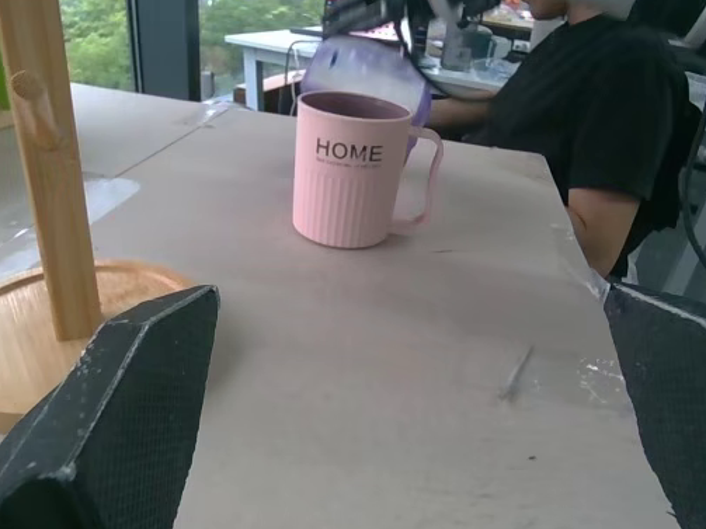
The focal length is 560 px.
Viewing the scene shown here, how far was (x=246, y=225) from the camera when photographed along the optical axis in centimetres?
42.2

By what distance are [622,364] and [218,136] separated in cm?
57.3

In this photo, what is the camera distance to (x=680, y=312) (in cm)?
7.6

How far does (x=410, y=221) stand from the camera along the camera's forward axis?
17.85 inches

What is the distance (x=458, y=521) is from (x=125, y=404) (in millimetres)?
180

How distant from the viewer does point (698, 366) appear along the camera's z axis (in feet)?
0.23

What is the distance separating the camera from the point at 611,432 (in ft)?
0.85

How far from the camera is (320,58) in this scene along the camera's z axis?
0.43m

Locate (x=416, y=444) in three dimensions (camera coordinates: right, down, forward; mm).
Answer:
(28, 80, 243)

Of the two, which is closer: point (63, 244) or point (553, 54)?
point (63, 244)

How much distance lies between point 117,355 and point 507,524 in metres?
0.19

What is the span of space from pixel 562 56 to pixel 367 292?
27.20 inches

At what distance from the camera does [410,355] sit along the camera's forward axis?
11.81 inches

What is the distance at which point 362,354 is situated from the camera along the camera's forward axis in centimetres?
29.7

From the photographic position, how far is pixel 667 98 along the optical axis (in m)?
0.77

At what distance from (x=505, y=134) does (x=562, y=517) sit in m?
0.80

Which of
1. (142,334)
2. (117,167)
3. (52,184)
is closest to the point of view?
(142,334)

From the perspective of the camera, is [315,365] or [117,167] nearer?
[315,365]

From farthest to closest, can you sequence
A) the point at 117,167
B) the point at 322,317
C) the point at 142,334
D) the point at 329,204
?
1. the point at 117,167
2. the point at 329,204
3. the point at 322,317
4. the point at 142,334

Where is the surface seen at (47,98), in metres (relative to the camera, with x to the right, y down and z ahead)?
(-0.121, -0.066, 0.220)

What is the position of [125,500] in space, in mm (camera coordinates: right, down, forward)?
(-27, 28, 64)

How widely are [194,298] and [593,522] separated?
19.8cm
